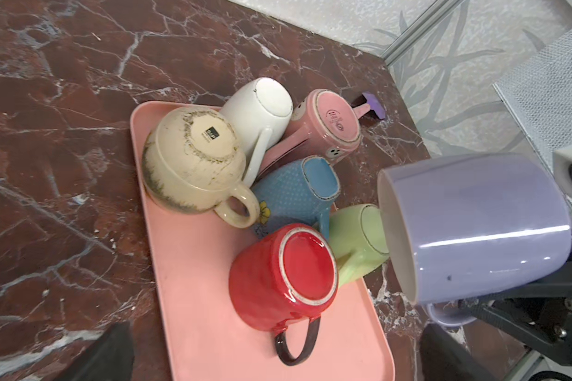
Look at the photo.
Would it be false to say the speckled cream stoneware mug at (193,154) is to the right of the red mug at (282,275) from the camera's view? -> yes
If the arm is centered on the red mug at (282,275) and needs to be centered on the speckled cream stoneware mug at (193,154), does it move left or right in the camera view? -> left
